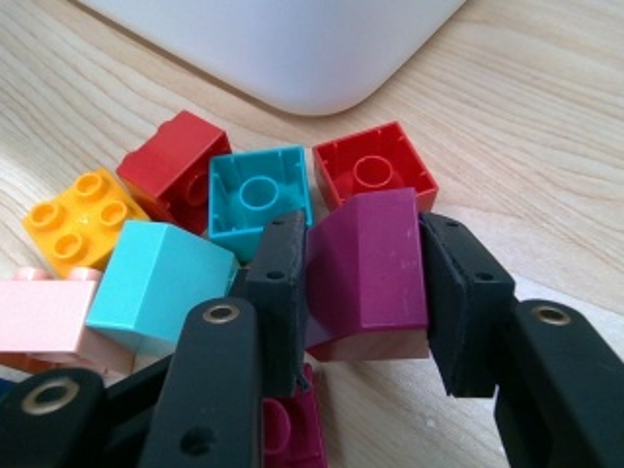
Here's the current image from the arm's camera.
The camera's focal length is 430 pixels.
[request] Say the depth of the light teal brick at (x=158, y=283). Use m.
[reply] 0.115 m or so.
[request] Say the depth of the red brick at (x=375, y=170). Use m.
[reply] 0.144 m or so.
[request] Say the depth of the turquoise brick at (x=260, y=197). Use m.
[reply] 0.142 m or so.
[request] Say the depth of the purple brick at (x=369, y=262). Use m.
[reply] 0.084 m or so.
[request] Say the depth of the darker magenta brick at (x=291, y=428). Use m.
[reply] 0.115 m or so.
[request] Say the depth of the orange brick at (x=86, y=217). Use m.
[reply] 0.140 m or so.
